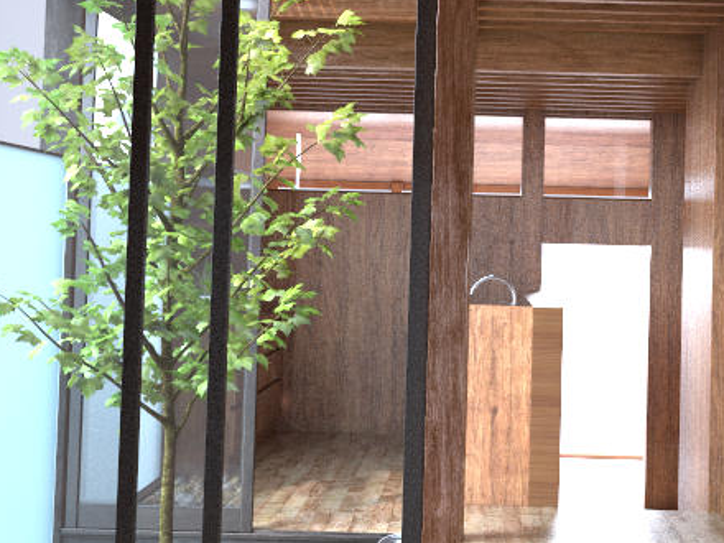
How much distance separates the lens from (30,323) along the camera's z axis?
410 cm

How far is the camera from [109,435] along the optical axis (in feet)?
13.4

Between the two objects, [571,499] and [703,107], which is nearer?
[703,107]

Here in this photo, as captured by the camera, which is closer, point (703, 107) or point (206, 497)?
point (206, 497)

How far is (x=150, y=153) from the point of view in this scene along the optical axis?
4.11 m

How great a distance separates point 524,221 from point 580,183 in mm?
446

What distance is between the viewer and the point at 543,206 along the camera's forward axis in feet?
30.6

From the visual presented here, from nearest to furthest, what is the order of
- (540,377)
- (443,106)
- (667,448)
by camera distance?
(443,106) < (540,377) < (667,448)

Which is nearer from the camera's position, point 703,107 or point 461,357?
point 461,357

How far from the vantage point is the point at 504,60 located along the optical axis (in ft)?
23.9

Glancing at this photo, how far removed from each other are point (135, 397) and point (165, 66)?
92cm

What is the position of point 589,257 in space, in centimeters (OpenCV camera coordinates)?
(181, -11, 1151)

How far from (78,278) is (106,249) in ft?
0.36

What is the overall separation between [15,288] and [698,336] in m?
4.05

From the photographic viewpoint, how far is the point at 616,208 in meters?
9.30

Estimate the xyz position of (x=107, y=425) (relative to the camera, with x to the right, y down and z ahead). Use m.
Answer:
(-0.69, 0.42, 4.09)

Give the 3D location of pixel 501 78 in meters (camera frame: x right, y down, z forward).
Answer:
(0.75, -1.04, 7.79)

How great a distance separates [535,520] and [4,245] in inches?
127

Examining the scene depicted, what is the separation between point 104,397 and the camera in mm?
4086

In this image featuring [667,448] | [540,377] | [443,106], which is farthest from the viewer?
[667,448]

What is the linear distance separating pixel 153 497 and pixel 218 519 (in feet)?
0.62

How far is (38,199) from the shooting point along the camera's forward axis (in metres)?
4.09

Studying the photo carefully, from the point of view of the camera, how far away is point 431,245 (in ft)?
13.0
